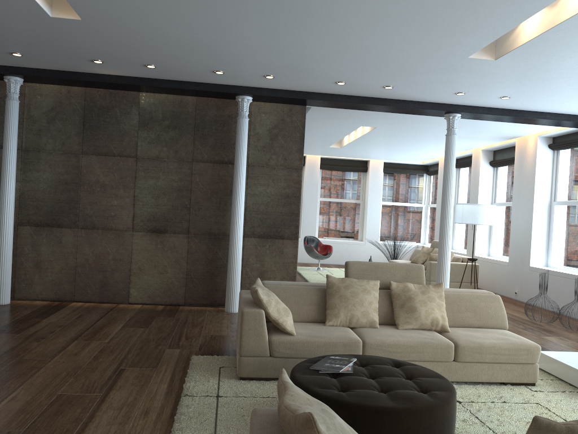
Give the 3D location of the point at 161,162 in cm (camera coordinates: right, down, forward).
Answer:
(-175, -75, 687)

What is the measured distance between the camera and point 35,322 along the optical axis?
5.56 metres

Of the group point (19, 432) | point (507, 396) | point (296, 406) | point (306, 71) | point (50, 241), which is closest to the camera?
point (296, 406)

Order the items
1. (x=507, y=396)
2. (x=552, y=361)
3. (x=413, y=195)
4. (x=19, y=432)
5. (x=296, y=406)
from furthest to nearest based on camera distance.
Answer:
(x=413, y=195) → (x=552, y=361) → (x=507, y=396) → (x=19, y=432) → (x=296, y=406)

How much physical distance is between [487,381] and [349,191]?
10471 millimetres

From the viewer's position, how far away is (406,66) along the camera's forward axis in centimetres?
531

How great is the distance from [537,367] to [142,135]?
5.41m

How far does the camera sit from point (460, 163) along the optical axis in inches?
492

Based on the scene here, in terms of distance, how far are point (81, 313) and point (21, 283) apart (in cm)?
123

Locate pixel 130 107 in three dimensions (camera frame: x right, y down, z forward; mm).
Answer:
(-2163, -1487, 6813)

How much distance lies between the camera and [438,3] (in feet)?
12.2

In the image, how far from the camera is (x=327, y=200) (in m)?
14.4

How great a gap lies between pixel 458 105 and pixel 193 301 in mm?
4549

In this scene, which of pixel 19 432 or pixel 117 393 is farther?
pixel 117 393

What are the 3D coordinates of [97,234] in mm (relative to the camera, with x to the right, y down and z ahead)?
(-2591, 241, 6788)

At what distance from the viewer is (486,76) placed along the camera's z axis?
551 centimetres

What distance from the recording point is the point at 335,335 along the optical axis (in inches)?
163

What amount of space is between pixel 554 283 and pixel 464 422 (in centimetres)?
580

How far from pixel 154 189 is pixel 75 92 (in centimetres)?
166

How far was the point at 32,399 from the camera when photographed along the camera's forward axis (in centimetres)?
343

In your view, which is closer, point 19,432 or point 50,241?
point 19,432

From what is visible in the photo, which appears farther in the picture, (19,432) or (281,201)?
(281,201)

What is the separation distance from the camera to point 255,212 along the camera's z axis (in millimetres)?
7027
